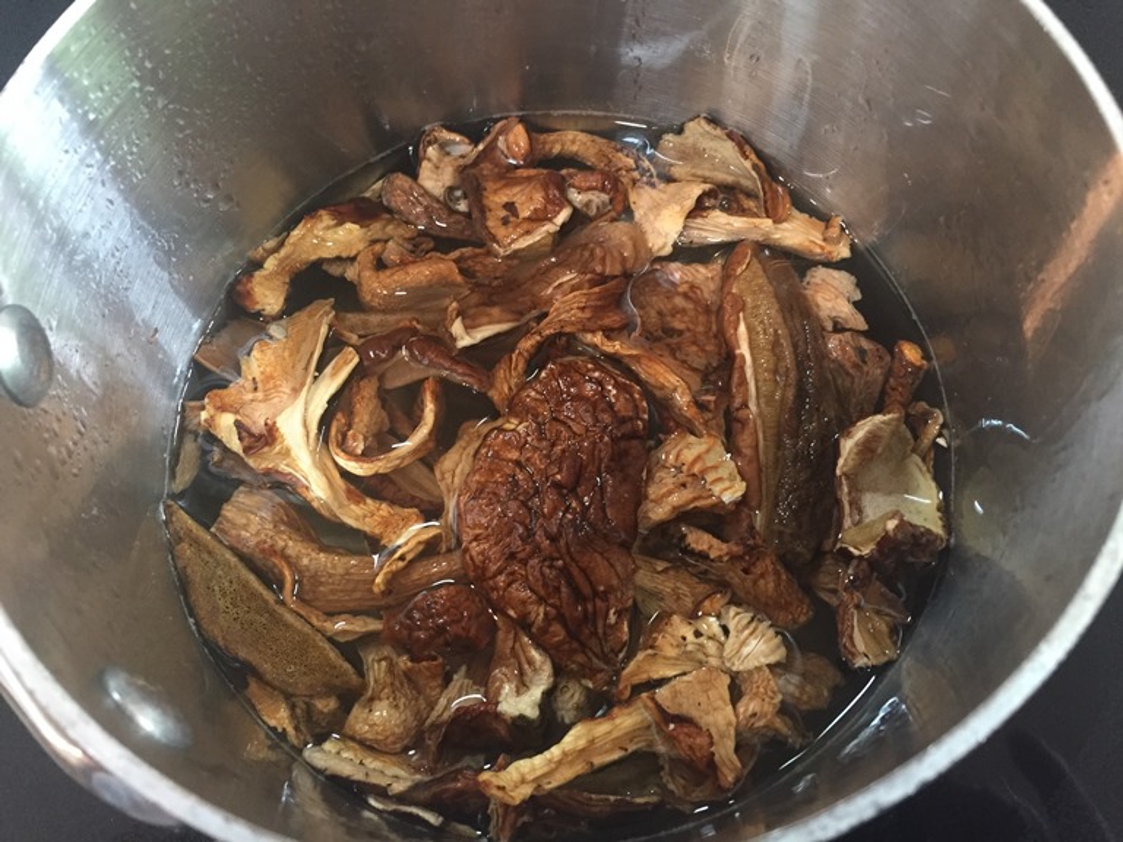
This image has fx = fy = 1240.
the depth at the brown mushroom slice at (568, 510) (inches)? Roughly is fine. Answer: 9 inches.
What is the maximum extent of the brown mushroom slice at (568, 510) (inches)? Roughly is fine. Answer: 2 inches.
how wide is the brown mushroom slice at (568, 510), more than 0.7 inches? (Y/N) Answer: Y.
